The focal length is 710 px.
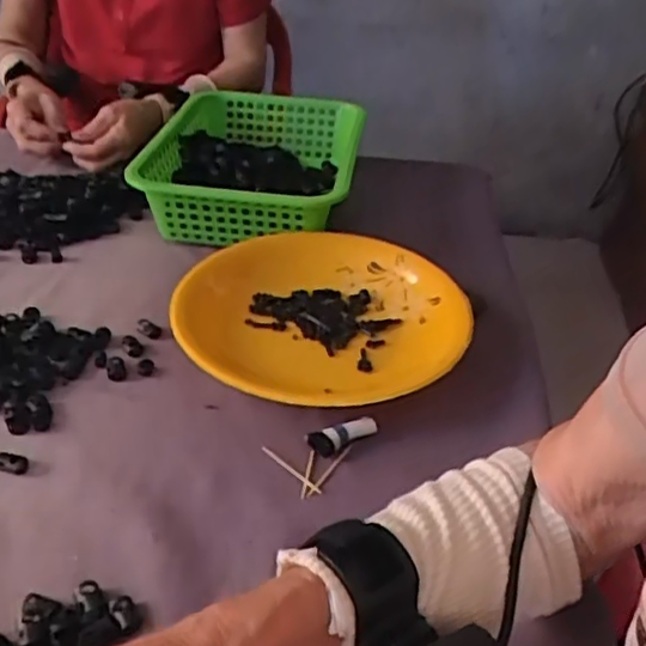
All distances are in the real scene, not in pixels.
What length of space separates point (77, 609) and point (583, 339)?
1.605 metres

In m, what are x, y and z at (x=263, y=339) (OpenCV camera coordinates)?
(-0.051, 0.014, 0.612)

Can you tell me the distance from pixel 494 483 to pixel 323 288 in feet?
1.148

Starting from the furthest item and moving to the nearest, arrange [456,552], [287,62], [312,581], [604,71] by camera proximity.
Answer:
[604,71], [287,62], [456,552], [312,581]

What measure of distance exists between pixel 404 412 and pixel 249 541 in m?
0.164

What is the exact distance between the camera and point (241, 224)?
0.718 metres

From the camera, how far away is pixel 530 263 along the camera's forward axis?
1772 millimetres

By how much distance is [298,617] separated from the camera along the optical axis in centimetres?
27.0

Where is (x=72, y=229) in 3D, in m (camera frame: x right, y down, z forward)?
(-0.265, -0.099, 0.754)

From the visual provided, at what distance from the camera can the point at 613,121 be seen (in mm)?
1664

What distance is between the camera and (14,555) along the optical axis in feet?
1.394

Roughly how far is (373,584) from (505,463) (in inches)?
4.53

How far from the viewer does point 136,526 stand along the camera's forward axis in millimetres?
448

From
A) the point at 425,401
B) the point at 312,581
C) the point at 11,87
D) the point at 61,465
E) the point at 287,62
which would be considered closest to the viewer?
the point at 312,581

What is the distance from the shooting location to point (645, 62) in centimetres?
159.4

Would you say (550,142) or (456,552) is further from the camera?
(550,142)

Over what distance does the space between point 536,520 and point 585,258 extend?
1.590 meters

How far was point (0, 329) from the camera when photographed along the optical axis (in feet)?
1.953

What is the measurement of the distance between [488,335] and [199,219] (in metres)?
0.306

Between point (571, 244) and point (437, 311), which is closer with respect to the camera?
point (437, 311)

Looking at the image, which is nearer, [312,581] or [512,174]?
[312,581]

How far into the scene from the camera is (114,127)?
85.0 centimetres

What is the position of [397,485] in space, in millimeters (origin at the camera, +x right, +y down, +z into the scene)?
(52, 114, 501)
